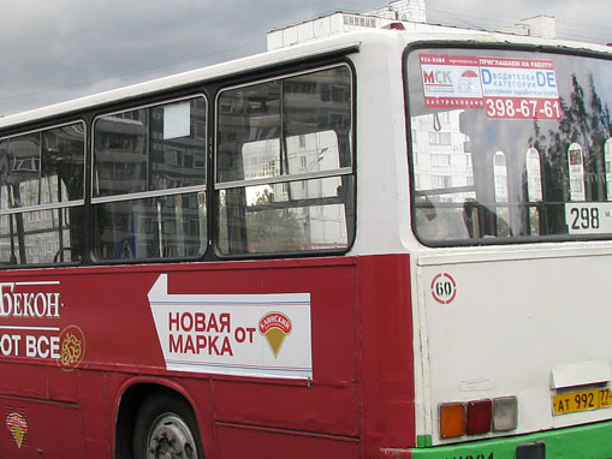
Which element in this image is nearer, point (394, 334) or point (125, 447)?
point (394, 334)

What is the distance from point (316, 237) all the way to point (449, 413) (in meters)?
1.23

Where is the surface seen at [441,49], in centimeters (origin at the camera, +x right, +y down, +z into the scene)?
(77, -102, 649)

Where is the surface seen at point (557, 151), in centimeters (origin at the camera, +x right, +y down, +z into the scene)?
(150, -47, 691)

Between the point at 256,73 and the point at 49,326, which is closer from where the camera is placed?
the point at 256,73

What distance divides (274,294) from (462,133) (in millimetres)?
1425

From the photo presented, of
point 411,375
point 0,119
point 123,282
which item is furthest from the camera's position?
point 0,119

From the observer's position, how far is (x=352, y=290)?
621 cm

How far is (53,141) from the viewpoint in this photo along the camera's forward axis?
8.66 m

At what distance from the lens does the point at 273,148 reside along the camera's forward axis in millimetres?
6774

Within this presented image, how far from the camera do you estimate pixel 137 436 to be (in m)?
7.92

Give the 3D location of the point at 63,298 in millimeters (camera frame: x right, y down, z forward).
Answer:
(-1846, 527, 8455)

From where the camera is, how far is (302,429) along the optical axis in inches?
256

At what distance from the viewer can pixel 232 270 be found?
22.8 feet

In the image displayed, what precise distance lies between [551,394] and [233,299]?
6.38 ft

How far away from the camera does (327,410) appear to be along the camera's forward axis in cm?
636

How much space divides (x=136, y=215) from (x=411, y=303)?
255 centimetres

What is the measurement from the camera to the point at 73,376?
839 centimetres

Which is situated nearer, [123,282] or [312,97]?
[312,97]

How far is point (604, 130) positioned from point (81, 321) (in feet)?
12.8

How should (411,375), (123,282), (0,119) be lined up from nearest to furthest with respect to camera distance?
1. (411,375)
2. (123,282)
3. (0,119)

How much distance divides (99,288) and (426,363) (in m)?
3.03

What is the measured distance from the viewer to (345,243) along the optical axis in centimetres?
627
